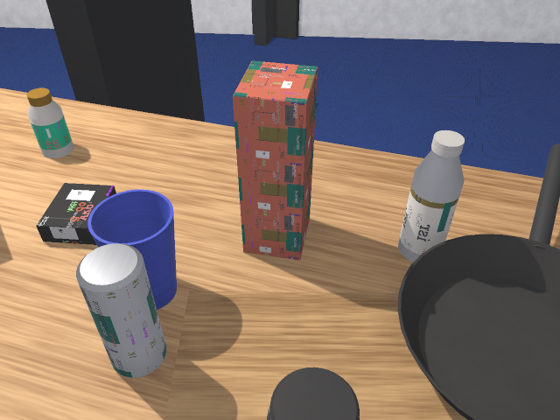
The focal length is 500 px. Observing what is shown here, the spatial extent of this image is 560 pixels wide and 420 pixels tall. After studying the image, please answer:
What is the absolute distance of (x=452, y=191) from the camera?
1.674 feet

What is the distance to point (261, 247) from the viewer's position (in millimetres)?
582

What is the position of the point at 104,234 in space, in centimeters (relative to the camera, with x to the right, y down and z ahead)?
(-17.6, 2.5, 49.9)

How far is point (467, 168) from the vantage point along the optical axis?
0.721 meters

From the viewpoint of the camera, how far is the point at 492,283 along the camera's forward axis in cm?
55.3

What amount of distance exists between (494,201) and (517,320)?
7.86 inches

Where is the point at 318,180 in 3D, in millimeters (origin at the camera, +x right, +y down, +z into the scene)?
(55, -41, 699)

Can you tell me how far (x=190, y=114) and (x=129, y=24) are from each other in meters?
0.507

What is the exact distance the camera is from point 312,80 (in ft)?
1.572

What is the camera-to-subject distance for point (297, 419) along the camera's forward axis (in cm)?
30.2

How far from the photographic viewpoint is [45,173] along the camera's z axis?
71.1 centimetres

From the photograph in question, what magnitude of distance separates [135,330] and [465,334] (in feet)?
1.056

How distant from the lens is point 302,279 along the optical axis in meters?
0.563

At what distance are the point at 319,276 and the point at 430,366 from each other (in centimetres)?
15.3

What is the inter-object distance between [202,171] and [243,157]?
228mm

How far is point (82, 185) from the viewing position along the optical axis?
25.45 inches

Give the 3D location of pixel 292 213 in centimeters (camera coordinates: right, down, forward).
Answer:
(1.4, 0.3, 53.7)

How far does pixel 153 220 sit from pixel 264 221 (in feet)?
0.394
